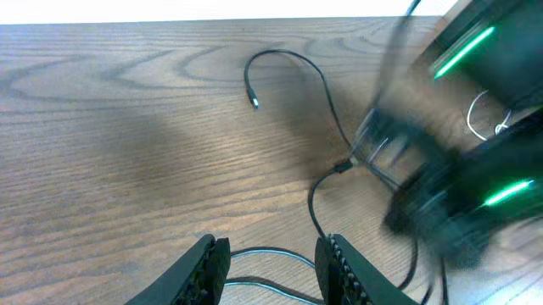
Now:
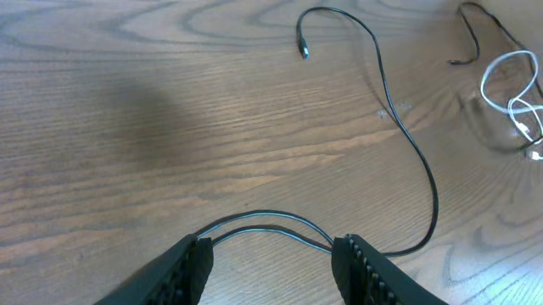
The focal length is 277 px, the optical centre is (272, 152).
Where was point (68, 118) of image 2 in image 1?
[69, 164]
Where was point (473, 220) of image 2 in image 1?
hidden
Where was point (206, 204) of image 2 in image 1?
hidden
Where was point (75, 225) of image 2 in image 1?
[74, 272]
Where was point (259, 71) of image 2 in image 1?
[251, 111]
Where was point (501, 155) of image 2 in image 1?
hidden
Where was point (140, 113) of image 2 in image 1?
[138, 157]
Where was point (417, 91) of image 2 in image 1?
hidden
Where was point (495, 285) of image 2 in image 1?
out of view
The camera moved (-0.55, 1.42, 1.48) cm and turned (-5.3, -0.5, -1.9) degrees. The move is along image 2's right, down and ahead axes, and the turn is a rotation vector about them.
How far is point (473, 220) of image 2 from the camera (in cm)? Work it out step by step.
Same point in image 1: hidden, so can't triangulate
Depth by eye ≈ 43.5 cm
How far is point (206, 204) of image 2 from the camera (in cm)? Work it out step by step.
Same point in image 1: hidden, so can't triangulate
Depth by eye ≈ 30.4 cm
